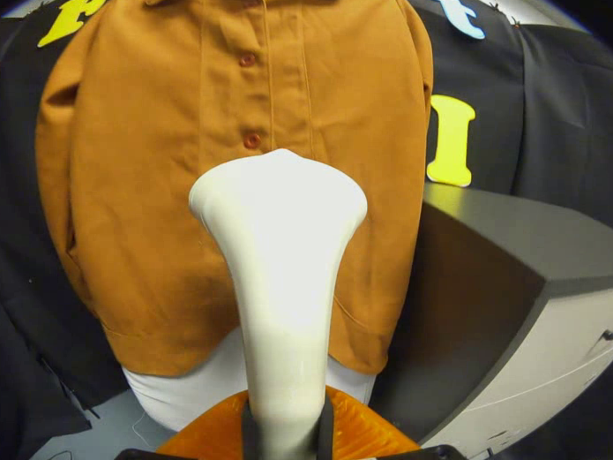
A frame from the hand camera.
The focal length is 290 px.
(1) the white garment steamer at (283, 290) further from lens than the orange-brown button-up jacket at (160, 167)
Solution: Nope
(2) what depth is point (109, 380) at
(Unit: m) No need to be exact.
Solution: Around 0.84 m
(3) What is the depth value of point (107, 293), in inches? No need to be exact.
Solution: Around 9 in
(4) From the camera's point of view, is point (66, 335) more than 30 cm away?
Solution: Yep
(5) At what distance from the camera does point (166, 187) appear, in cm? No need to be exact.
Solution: Around 23 cm
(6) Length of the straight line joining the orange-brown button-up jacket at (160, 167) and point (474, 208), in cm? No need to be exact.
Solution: Around 31 cm
